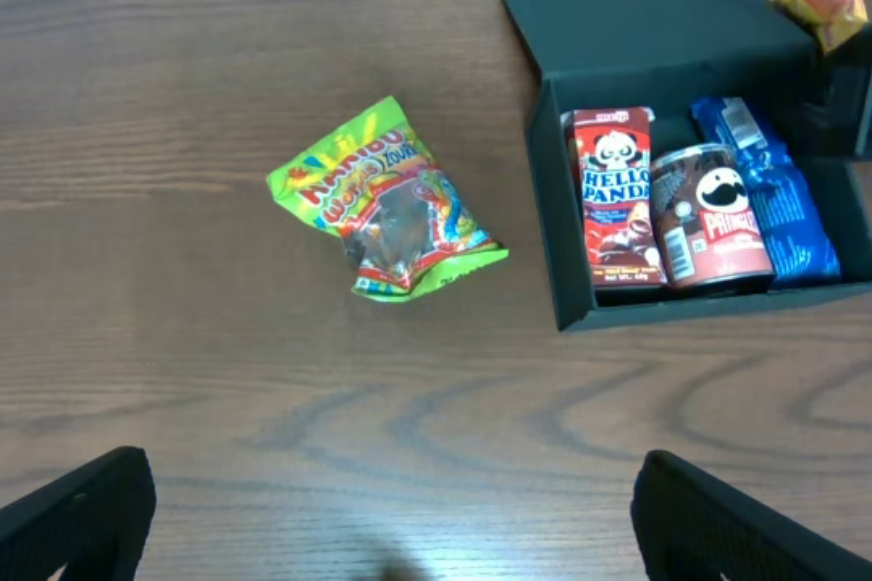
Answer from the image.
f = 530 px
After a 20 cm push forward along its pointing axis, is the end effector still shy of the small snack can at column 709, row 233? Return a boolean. True
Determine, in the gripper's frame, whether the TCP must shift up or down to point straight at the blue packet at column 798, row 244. down
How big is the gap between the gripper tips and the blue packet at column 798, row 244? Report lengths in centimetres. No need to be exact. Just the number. 40
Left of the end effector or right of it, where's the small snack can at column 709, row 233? right
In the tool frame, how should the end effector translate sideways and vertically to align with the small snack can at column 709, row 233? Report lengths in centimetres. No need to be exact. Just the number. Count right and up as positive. 23, -5
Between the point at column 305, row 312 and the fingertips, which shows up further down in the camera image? The fingertips
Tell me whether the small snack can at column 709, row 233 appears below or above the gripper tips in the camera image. Above
